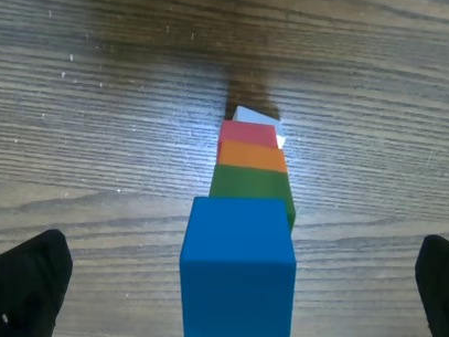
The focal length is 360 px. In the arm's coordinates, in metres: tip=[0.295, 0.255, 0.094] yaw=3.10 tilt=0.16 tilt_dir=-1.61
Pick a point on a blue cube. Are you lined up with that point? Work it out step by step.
Blue cube: pixel (237, 234)
Spot straight below the gripper: (242, 253)
Offset right in the picture ≈ -0.001 m
Offset up in the picture ≈ 0.009 m
Picture right, in the arm's axes = (cos(yaw), sin(yaw)) = (cos(3.10), sin(3.10)) = (-0.999, 0.042)
Picture up, in the arm's axes = (-sin(yaw), cos(yaw)) = (-0.042, -0.999)
Move = offset right × picture right + offset up × picture up = -0.001 × (-0.999, 0.042) + 0.009 × (-0.042, -0.999) = (0.001, -0.009) m
Goal = tip + move = (0.295, 0.255) + (0.001, -0.009) = (0.296, 0.246) m
Distance to move = √(0.001² + (-0.009)²) = 0.009 m
Lined up (within 0.02 m)? 0.009 < 0.02, so yes
